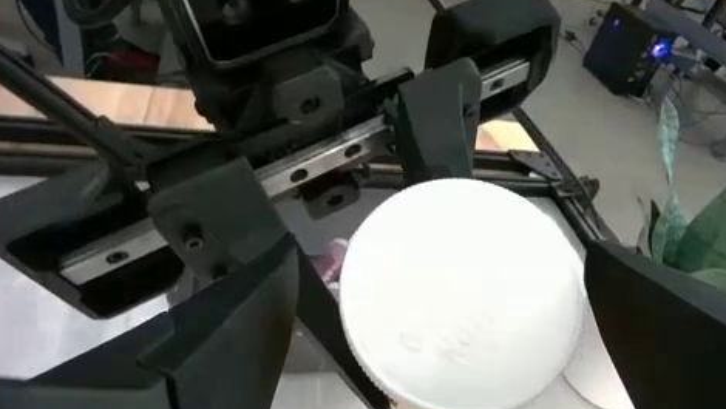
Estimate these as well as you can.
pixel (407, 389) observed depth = 0.088 meters
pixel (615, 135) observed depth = 2.419 meters
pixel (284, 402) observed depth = 0.373 meters
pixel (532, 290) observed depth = 0.092 meters
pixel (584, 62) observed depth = 2.976 meters
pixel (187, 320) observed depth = 0.074 meters
